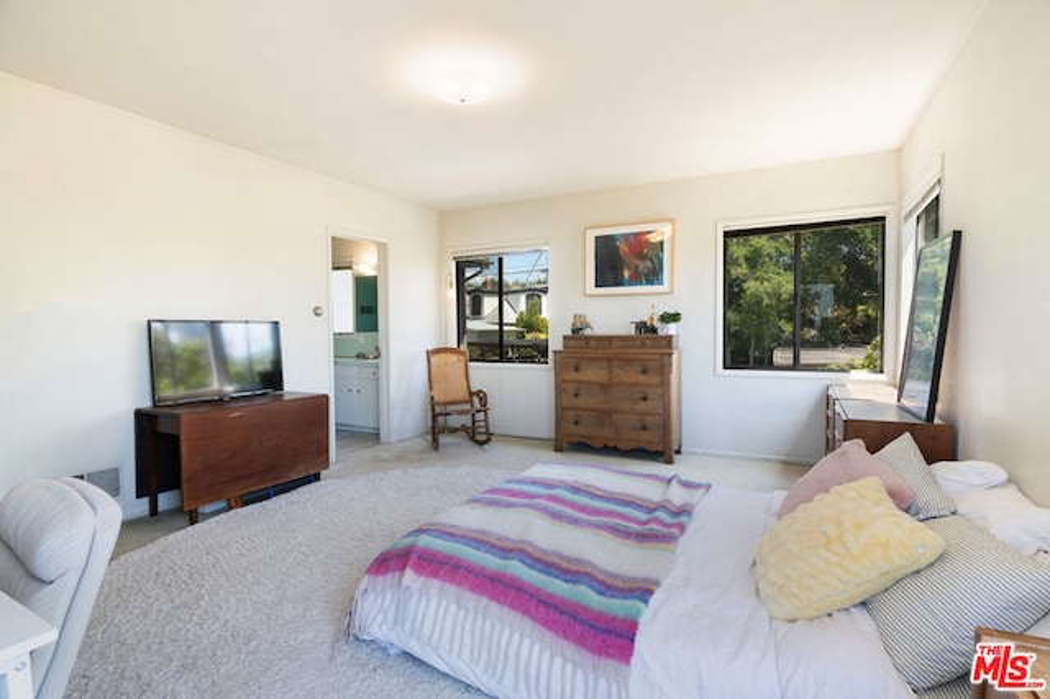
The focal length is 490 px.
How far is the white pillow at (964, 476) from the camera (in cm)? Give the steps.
Opposite edges: (938, 484), (1002, 468)
Physical span ≈ 24.6 cm
Span in the image = √((1002 - 938)² + (484 - 468)²) = 66 px
Depth = focal length × physical span / span in the image = 490 × 24.6 / 66 = 182.6 cm
